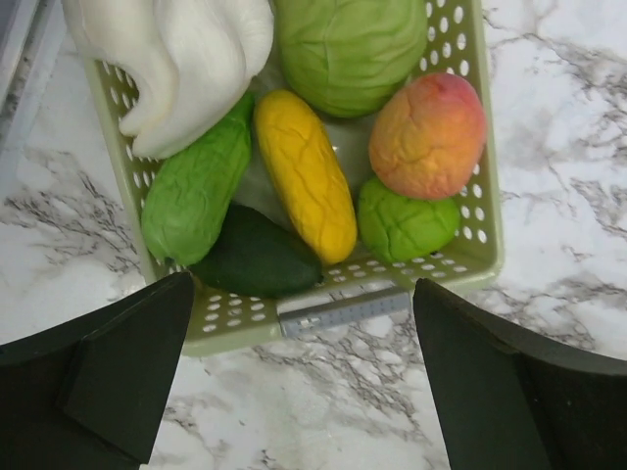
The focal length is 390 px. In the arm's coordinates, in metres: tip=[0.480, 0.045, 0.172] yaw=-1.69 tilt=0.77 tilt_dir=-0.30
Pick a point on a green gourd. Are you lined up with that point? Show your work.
Green gourd: pixel (194, 185)
Going straight down, the gripper lands at: (281, 253)
Offset right in the picture ≈ -0.047 m
Offset up in the picture ≈ 0.041 m
Picture right, in the arm's axes = (cos(yaw), sin(yaw)) = (cos(-1.69), sin(-1.69)) = (-0.119, -0.993)
Picture up, in the arm's axes = (-sin(yaw), cos(yaw)) = (0.993, -0.119)
Move = offset right × picture right + offset up × picture up = -0.047 × (-0.119, -0.993) + 0.041 × (0.993, -0.119) = (0.046, 0.042) m
New position = tip + move = (0.480, 0.045) + (0.046, 0.042) = (0.526, 0.087) m
Length of the move = √(0.046² + 0.042²) = 0.062 m
Lined up (within 0.02 m)? 0.062 ≥ 0.02, so no
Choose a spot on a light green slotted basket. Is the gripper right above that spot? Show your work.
Light green slotted basket: pixel (362, 288)
Going straight down, the gripper lands at: (281, 253)
Offset right in the picture ≈ 0.056 m
Offset up in the picture ≈ -0.028 m
Picture right, in the arm's axes = (cos(yaw), sin(yaw)) = (cos(-1.69), sin(-1.69)) = (-0.119, -0.993)
Picture up, in the arm's axes = (-sin(yaw), cos(yaw)) = (0.993, -0.119)
Move = offset right × picture right + offset up × picture up = 0.056 × (-0.119, -0.993) + (-0.028) × (0.993, -0.119) = (-0.034, -0.052) m
New position = tip + move = (0.480, 0.045) + (-0.034, -0.052) = (0.446, -0.007) m
Length of the move = √((-0.034)² + (-0.052)²) = 0.062 m
Lined up (within 0.02 m)? 0.062 ≥ 0.02, so no
